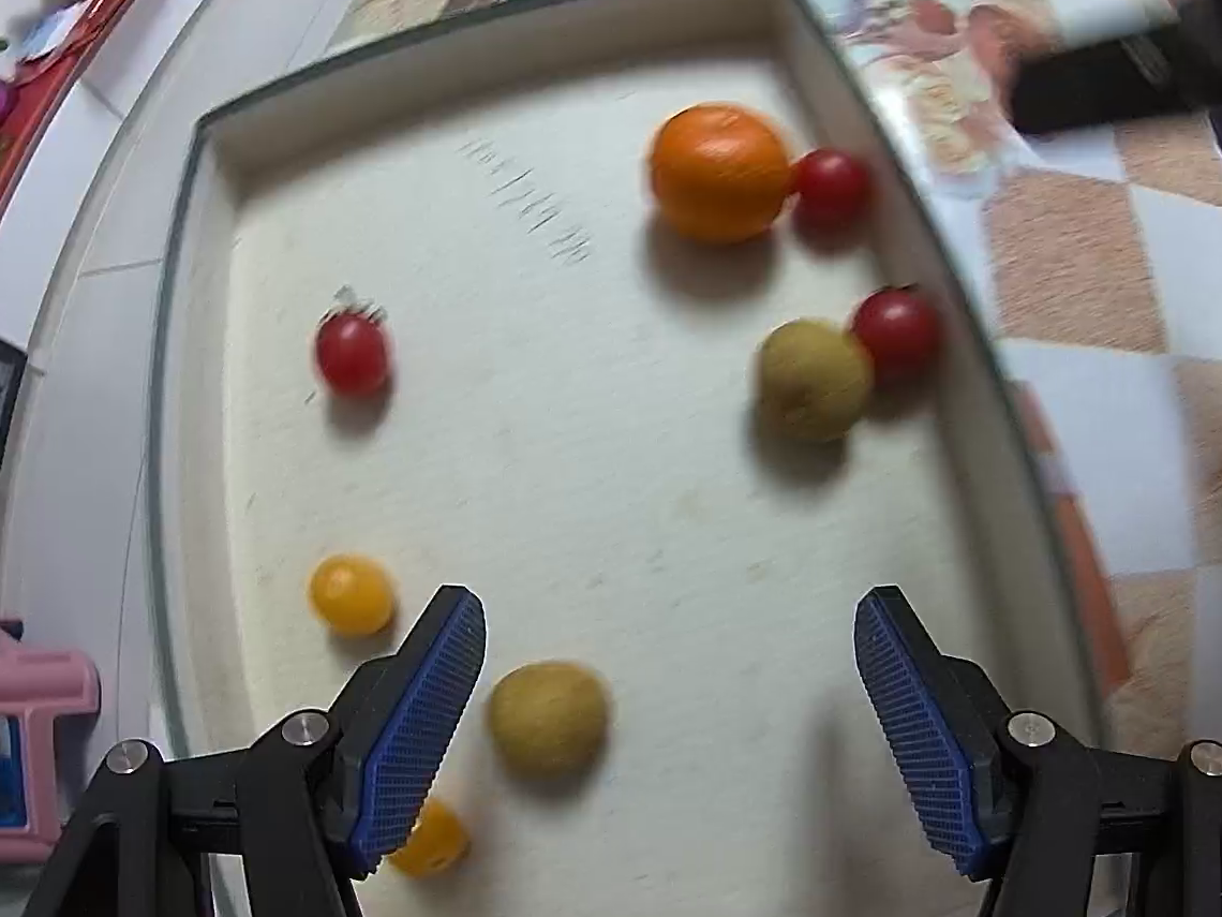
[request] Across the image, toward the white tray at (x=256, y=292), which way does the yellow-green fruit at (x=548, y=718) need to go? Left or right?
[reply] Left.
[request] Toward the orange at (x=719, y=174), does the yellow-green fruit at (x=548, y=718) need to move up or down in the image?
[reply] Up.
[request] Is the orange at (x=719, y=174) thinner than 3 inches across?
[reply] Yes.
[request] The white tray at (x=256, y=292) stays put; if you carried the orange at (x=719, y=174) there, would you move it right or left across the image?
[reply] Left.
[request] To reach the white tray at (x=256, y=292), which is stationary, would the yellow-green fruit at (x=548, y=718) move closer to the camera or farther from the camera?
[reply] Farther.
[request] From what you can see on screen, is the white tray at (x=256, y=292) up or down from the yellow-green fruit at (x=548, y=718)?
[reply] Up.
